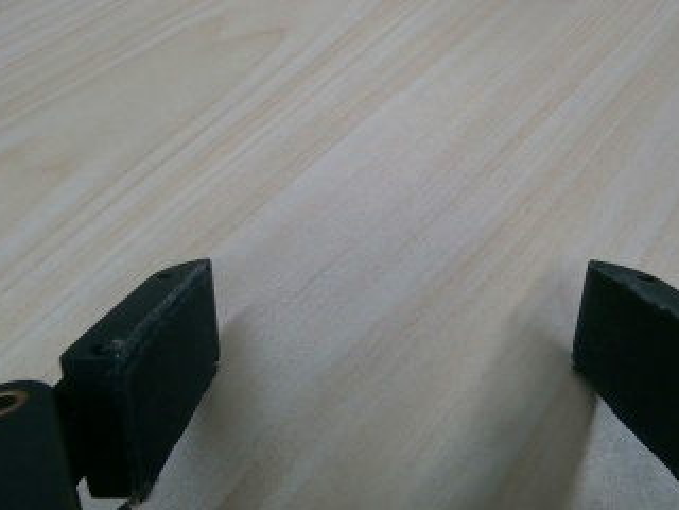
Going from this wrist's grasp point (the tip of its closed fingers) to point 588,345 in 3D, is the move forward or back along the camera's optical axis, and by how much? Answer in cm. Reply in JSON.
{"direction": "back", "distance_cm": 2.4}

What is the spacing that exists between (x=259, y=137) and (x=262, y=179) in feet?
0.05

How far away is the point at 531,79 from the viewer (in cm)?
14.2

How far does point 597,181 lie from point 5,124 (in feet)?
0.56

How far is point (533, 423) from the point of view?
0.09 m

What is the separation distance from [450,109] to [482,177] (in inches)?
1.03

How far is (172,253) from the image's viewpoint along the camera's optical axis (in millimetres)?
116

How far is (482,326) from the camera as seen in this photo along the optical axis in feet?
0.34

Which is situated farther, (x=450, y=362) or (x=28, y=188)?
(x=28, y=188)

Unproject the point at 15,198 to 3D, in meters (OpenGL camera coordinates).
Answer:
(-0.086, 0.015, -0.125)

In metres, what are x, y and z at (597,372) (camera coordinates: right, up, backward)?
(0.051, -0.023, -0.089)

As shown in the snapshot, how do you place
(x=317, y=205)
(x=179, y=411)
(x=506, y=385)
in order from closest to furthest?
(x=179, y=411) < (x=506, y=385) < (x=317, y=205)

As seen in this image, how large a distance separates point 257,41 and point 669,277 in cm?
13.9

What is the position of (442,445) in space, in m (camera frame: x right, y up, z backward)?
(0.021, -0.039, -0.093)

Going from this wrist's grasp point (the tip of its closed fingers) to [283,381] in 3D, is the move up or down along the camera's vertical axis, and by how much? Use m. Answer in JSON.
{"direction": "down", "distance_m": 0.021}

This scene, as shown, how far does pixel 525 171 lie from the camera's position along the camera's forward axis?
0.12 meters

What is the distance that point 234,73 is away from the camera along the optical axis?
0.479ft

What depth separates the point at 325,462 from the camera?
0.09 metres

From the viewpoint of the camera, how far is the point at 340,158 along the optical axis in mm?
129

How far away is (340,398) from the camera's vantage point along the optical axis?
98mm

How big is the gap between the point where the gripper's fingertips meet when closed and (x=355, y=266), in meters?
0.01

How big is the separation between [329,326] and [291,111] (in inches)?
2.68

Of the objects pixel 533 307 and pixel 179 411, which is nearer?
pixel 179 411

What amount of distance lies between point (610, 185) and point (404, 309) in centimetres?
6.8

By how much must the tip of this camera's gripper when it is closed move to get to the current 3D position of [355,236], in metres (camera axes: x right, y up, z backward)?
(-0.010, 0.011, -0.004)

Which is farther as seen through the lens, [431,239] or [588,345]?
[431,239]

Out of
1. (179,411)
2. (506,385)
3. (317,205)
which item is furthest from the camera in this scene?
(317,205)
